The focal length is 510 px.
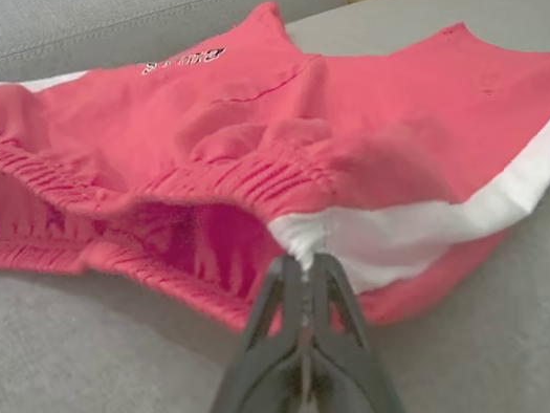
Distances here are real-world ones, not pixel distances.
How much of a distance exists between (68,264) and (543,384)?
0.174m

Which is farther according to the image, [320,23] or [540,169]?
[320,23]

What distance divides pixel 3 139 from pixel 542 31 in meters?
0.372

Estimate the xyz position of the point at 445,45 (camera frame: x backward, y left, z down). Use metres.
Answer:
(-0.321, -0.108, -0.102)

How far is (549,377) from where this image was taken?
0.544 ft

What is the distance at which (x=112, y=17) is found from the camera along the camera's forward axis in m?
0.526

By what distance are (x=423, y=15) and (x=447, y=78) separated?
0.145m

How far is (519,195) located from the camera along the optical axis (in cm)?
20.2

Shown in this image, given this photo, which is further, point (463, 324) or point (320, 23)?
point (320, 23)

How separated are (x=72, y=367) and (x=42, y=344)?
1.6 cm

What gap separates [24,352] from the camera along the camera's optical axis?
0.176 metres

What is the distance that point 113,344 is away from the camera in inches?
6.99

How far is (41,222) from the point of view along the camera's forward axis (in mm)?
199

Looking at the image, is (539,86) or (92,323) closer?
(92,323)

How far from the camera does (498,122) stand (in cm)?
25.0

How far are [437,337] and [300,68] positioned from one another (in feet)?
0.588

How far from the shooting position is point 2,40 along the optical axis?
0.480 metres

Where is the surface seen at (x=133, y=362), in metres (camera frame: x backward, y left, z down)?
(-0.172, 0.047, 0.052)

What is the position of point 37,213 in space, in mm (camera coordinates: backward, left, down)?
(-199, 90, 3)

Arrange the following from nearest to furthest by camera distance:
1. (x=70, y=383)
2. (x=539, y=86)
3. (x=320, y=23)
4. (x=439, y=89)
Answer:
(x=70, y=383) → (x=539, y=86) → (x=439, y=89) → (x=320, y=23)

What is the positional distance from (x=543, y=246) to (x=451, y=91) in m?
0.109

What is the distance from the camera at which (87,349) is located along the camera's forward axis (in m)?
0.176

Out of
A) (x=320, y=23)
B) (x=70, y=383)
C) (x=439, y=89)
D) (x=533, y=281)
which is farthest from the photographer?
(x=320, y=23)
